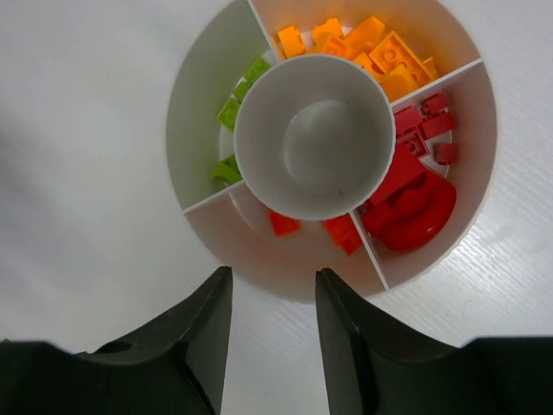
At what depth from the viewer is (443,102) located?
19.6 cm

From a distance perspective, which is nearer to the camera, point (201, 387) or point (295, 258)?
point (201, 387)

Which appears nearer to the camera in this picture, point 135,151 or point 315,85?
point 315,85

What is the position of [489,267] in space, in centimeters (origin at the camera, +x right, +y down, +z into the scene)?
(14.0, 4.0, 24.2)

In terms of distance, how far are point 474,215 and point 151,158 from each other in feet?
0.729

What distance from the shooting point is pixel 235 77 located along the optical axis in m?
0.227

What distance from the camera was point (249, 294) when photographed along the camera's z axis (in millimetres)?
279

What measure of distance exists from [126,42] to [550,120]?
289 millimetres

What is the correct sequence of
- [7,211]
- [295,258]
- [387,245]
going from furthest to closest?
[7,211] > [295,258] > [387,245]

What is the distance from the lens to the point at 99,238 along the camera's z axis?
11.86 inches

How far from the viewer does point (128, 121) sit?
28.4cm

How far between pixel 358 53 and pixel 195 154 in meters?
0.103

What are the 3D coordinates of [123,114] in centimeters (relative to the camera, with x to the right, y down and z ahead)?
(-11.5, -6.9, 28.4)

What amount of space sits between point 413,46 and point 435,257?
0.110 meters

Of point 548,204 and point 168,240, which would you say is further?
point 168,240

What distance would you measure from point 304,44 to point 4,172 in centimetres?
26.9

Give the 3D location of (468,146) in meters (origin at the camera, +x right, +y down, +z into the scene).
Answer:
(0.094, -0.030, 0.182)

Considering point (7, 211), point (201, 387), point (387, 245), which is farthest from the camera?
point (7, 211)

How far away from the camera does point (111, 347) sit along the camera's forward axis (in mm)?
73

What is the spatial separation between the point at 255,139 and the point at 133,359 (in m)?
0.112

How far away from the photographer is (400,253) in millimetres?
195

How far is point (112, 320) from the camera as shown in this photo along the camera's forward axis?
1.011 feet

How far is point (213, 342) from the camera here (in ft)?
0.334
